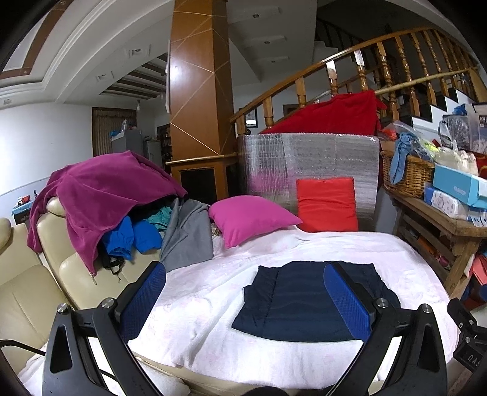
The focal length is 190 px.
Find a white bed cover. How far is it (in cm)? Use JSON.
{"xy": [186, 330], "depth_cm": 44.6}
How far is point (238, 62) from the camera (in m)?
2.85
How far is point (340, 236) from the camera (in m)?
0.90
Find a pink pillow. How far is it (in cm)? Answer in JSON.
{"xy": [242, 217], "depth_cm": 84.0}
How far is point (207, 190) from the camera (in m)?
1.23
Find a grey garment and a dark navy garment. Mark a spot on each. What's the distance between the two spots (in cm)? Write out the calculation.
Grey garment: pixel (186, 244), depth: about 84.6 cm
Dark navy garment: pixel (288, 304), depth: about 45.5 cm
Gap across the image: about 40.2 cm
Depth gap = 84.6 - 45.5 = 39.1 cm
Total distance = sqrt(gap across the image^2 + depth gap^2) = sqrt(40.2^2 + 39.1^2) = 56.1 cm
